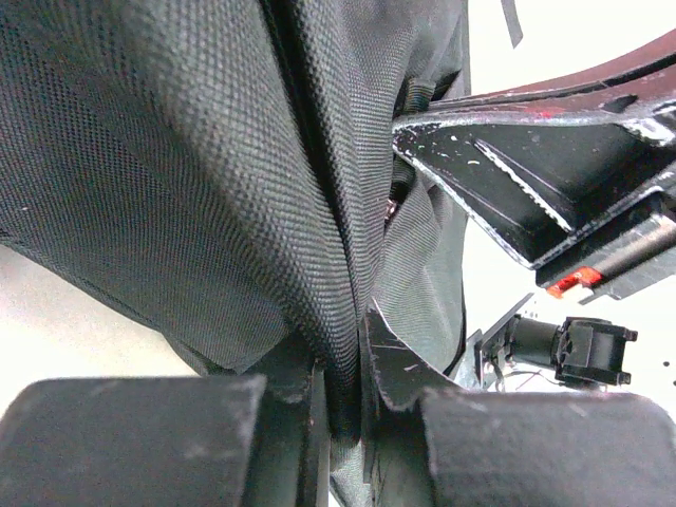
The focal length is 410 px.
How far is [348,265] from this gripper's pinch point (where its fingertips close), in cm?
5.1

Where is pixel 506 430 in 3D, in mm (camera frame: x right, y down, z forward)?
(14, 15, 35)

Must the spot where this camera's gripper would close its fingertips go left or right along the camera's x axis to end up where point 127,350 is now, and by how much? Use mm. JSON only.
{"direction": "left", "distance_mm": 105}

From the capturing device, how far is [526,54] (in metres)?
0.520

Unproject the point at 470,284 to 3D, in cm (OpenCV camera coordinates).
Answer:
(14.4, 3.4, 46.5)

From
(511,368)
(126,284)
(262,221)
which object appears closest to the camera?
(262,221)

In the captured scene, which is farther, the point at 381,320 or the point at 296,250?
the point at 381,320

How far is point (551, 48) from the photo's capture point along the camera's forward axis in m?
0.584

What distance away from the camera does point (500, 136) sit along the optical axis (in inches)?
5.93

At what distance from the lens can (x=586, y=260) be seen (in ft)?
0.475

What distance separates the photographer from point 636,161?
136 mm

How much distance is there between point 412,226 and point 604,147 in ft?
0.311

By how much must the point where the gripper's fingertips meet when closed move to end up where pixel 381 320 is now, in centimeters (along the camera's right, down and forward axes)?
(1.0, -0.1, -3.6)

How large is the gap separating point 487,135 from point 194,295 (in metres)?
0.119

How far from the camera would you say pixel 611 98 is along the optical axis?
13.0cm

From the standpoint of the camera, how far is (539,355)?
52.4 centimetres

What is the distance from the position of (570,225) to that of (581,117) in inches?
1.56

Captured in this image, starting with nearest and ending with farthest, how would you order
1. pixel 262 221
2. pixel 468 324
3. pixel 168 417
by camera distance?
pixel 168 417
pixel 262 221
pixel 468 324

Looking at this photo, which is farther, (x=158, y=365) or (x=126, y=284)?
(x=158, y=365)

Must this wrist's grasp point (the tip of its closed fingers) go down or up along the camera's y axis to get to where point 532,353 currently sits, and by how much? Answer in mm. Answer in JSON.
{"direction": "down", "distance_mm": 109}

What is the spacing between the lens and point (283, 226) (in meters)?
0.082

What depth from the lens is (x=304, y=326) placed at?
0.296ft

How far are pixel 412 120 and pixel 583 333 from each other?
43.9cm

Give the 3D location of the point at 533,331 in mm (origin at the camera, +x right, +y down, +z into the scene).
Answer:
(250, 101, 539)

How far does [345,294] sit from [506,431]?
0.065 metres

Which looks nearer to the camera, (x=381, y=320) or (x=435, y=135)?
(x=381, y=320)

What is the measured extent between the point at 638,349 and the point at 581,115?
437mm
